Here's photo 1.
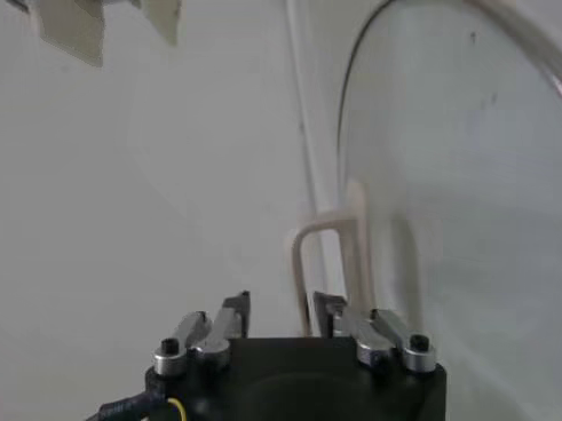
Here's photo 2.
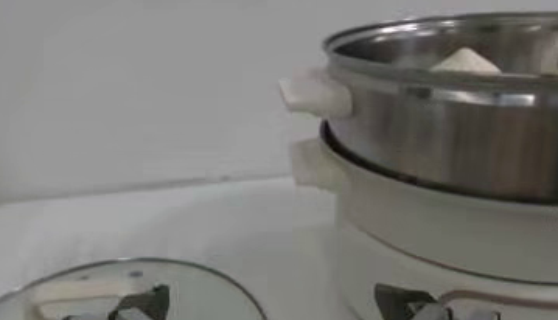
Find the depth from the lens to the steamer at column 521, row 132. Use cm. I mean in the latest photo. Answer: Approximately 28.2 cm.
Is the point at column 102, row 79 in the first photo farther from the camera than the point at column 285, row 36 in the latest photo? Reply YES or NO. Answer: NO.
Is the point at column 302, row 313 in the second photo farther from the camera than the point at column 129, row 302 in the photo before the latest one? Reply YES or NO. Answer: NO.
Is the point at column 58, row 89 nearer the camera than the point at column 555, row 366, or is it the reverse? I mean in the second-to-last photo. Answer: The point at column 555, row 366.
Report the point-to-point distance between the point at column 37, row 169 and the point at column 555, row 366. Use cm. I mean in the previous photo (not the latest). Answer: Approximately 59.9 cm.
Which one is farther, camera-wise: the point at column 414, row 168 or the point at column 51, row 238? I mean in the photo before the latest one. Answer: The point at column 51, row 238.
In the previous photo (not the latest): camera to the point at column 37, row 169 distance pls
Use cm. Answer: Approximately 51.9 cm.
